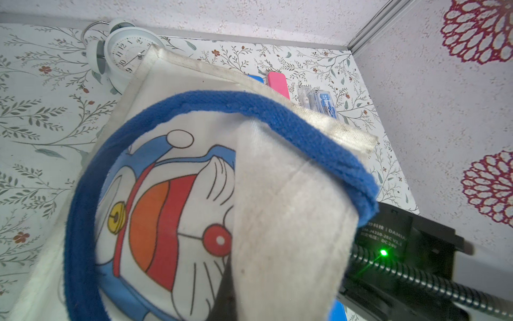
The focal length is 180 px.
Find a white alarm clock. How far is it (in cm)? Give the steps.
Position in the image: (115, 56)
Edge pixels: (94, 71), (134, 25)
Size in the image = √((134 - 94)² + (71 - 25)²) = 61 px
Physical size ≈ 10.0 cm
Depth = focal length × physical size / size in the image = 180 × 10.0 / 61 = 29.5 cm
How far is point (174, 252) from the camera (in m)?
0.111
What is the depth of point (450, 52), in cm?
46.6
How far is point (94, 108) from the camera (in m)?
0.303
